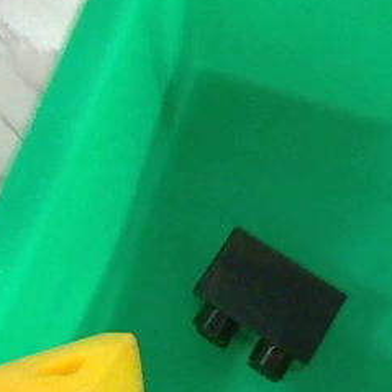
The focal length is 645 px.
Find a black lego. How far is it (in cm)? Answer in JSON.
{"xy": [267, 302], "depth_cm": 15.0}
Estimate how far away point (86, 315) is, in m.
0.150
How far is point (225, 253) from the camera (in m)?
0.153
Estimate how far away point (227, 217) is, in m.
0.188
